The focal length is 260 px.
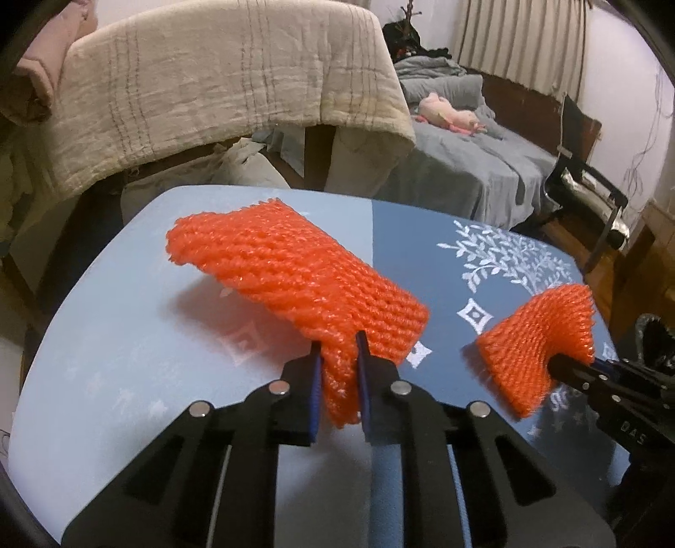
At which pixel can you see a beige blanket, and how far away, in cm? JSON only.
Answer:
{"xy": [210, 84], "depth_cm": 27.8}

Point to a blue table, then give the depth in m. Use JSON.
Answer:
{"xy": [126, 358], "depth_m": 0.122}

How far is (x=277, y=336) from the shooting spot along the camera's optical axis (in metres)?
0.153

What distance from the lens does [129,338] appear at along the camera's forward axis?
0.433 feet

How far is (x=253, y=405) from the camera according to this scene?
0.067 meters

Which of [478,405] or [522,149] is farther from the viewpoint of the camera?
[522,149]

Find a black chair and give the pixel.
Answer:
(590, 186)

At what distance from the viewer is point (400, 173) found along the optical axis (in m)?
0.840

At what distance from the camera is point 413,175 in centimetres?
79.3

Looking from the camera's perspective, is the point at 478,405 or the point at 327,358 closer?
the point at 478,405

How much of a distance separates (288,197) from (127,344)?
20.8 centimetres

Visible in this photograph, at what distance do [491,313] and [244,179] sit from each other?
147.7cm

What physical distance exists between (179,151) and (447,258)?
41.8 centimetres

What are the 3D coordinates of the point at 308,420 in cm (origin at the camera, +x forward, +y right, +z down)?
(6.6, -0.9, 4.1)

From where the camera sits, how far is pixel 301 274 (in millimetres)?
117

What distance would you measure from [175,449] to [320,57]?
517mm

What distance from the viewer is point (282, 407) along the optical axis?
0.070 m

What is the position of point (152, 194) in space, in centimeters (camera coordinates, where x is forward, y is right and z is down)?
(122.6, -114.7, -50.8)

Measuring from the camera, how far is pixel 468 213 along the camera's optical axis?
65.2 centimetres

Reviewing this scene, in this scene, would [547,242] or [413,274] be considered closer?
[413,274]
